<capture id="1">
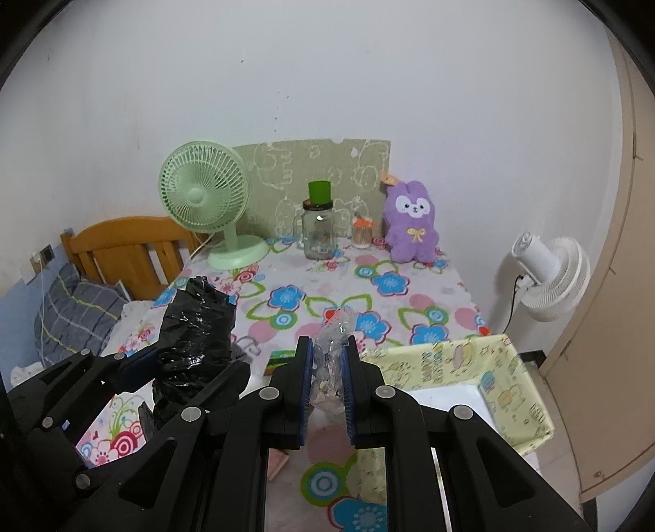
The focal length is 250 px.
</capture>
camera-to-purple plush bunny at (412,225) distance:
567 millimeters
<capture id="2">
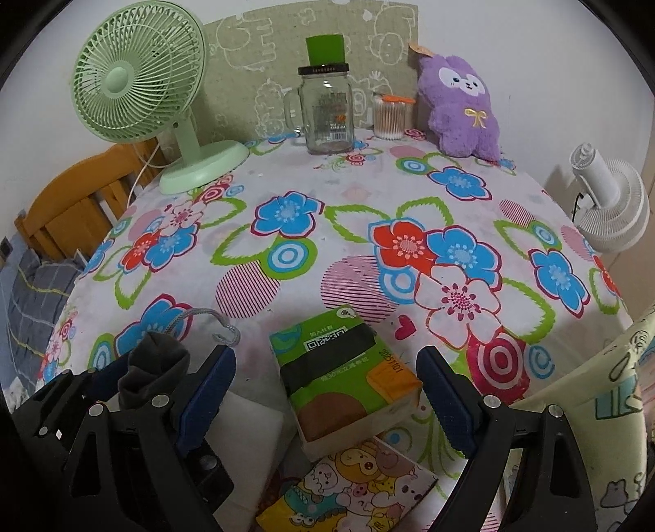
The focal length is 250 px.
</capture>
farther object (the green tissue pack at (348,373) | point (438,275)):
point (438,275)
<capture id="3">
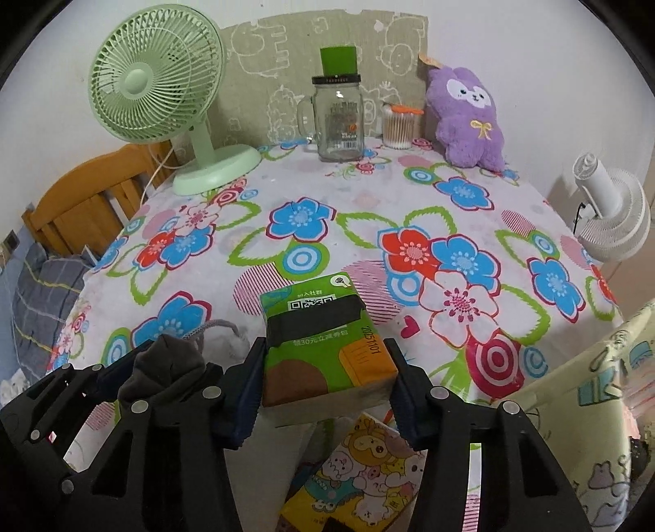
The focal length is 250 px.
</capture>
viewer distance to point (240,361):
163 millimeters
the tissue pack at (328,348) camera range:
96 millimeters
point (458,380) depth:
140 millimeters
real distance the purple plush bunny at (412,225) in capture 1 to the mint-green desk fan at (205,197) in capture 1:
467 millimeters
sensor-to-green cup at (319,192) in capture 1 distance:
535 millimeters
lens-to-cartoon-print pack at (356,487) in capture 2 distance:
80 millimeters
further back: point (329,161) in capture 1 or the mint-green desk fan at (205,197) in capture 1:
point (329,161) in capture 1
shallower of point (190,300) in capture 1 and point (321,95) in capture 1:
point (190,300) in capture 1
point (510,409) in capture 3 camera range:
59 millimeters
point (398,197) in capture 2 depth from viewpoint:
253 millimeters
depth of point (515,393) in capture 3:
91 millimeters
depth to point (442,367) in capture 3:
147 millimeters
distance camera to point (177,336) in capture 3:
180 millimeters
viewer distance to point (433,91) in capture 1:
470 millimeters
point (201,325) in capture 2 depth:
171 millimeters
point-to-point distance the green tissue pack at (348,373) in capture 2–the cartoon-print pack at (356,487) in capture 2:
54 millimeters
